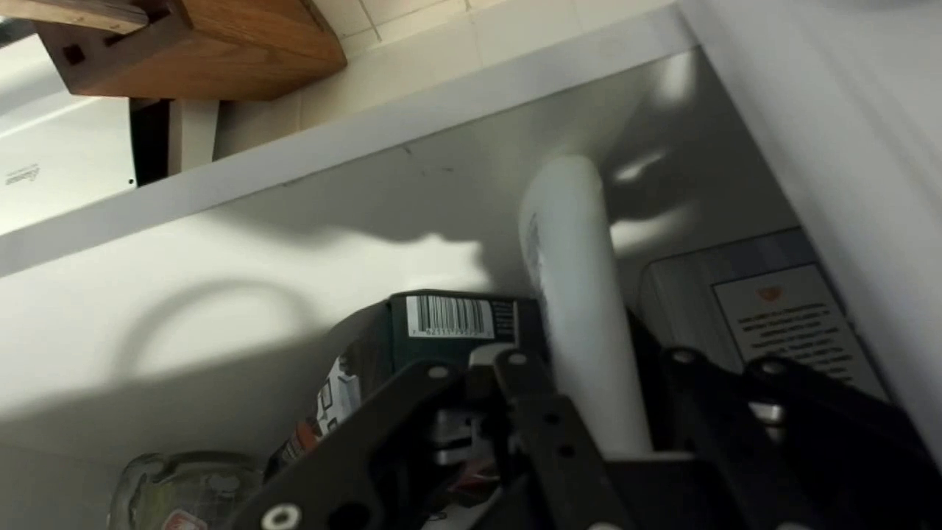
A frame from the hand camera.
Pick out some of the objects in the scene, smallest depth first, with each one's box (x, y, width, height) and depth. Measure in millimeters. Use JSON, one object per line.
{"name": "dark green box", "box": [267, 290, 281, 186], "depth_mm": 207}
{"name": "gray box", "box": [640, 229, 247, 171], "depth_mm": 209}
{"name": "wooden knife block", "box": [35, 0, 312, 100], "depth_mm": 395}
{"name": "white metal appliance", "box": [0, 35, 136, 199], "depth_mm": 511}

